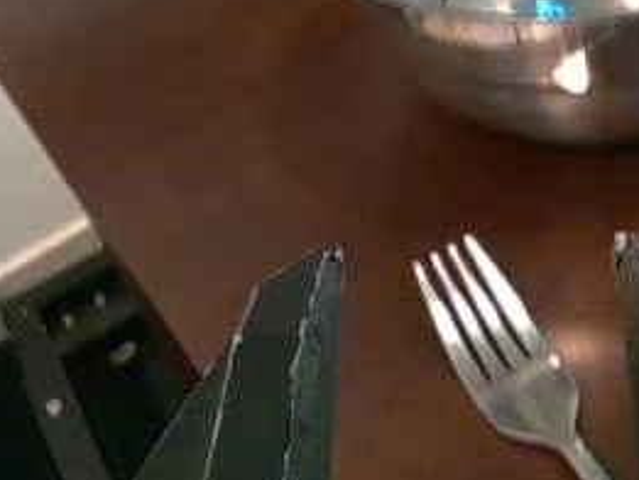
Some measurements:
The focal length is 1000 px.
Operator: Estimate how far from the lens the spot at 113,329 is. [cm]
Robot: 107.5 centimeters
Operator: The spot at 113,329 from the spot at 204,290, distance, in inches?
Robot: 31.6 inches
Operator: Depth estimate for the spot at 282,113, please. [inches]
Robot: 13.6 inches
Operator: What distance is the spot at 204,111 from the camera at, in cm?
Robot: 35.9 centimeters
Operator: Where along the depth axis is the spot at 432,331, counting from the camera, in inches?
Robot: 10.3 inches
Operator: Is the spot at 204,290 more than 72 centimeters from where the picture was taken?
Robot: no
